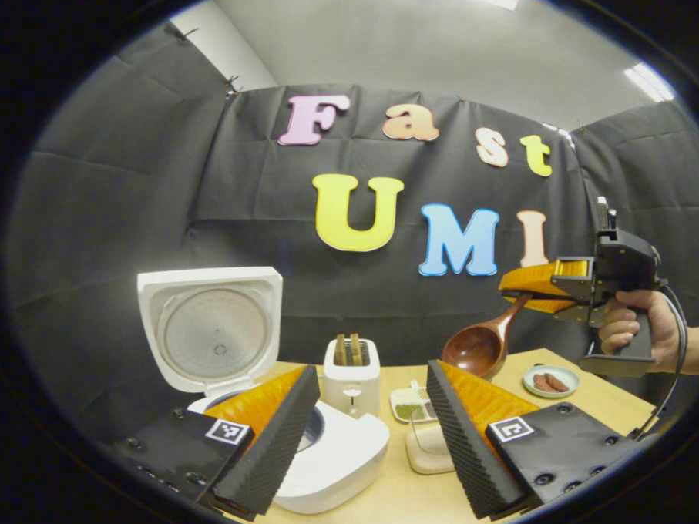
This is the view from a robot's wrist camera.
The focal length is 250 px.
depth of the spot at pixel (401,132) Answer: ~94.0 centimetres
Which is farther out, the spot at pixel (565,333) or the spot at pixel (455,130)? Answer: The spot at pixel (455,130)
please estimate depth for the spot at pixel (285,434) Answer: ~7.9 centimetres
Distance of the spot at pixel (312,235) from the lens? Answer: ~92.4 centimetres
distance from the spot at pixel (285,434) to the spot at pixel (478,128)? Answer: ~139.4 centimetres
